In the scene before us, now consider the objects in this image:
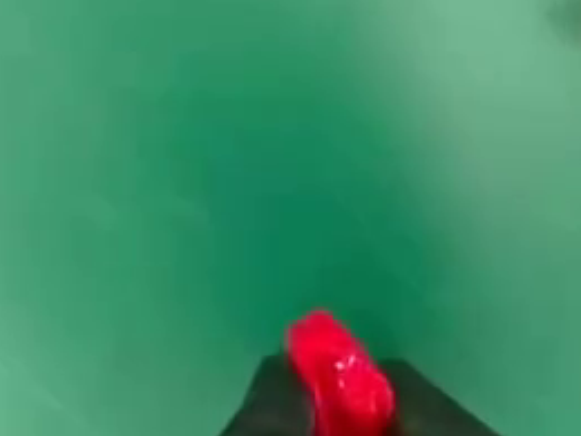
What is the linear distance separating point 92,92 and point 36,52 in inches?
0.42

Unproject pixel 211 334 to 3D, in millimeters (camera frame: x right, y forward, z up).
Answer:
(-14, 121, -20)

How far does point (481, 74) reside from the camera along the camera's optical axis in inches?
4.42

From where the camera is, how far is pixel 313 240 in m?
0.117

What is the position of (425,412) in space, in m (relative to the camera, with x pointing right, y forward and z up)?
(0.016, 0.084, -0.023)

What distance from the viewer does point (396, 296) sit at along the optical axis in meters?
0.119

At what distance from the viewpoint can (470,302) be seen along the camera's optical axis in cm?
11.9

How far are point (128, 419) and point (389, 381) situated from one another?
53 mm

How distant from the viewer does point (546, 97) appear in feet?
0.371

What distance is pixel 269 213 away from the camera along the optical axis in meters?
0.116

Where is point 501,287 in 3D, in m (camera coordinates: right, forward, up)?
(0.034, 0.119, -0.011)

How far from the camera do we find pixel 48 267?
120mm

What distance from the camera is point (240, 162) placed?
0.115 metres

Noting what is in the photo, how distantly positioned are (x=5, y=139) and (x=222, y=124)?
0.035m

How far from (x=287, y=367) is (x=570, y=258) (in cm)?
5.0

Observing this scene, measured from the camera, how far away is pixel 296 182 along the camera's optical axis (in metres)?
0.115

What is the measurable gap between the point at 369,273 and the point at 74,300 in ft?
0.163

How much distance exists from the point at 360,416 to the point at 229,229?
0.138 ft
